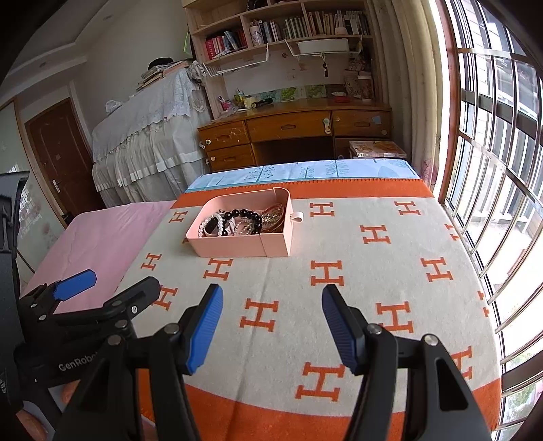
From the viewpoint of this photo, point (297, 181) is 484mm away.
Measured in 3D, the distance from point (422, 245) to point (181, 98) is 1546mm.
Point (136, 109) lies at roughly 1216mm from the camera.
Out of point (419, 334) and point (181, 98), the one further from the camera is point (181, 98).
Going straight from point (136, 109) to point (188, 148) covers 703mm.
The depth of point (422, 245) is 272mm.
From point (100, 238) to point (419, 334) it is 1224mm.
